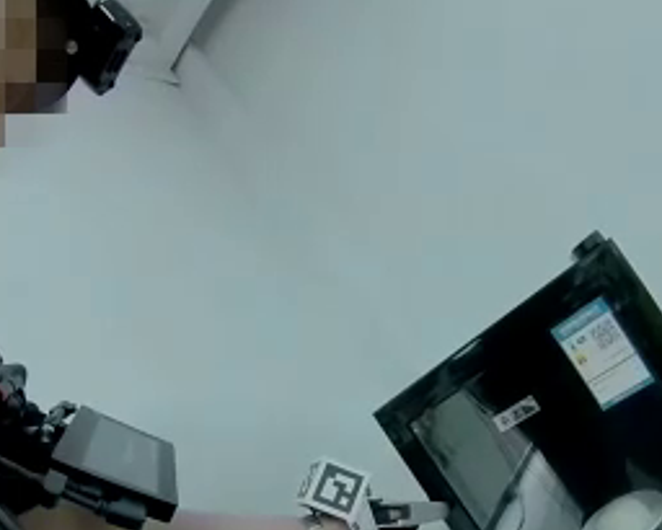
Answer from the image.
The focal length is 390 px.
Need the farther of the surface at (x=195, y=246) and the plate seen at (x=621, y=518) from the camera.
The surface at (x=195, y=246).
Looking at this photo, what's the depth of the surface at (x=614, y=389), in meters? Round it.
0.34 meters.
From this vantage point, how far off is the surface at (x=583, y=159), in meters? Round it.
0.82 meters.
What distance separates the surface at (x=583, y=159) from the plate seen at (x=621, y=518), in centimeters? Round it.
80 centimeters.
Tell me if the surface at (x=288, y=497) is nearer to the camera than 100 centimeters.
Yes.
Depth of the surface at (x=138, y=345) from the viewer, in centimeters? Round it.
79 centimeters.
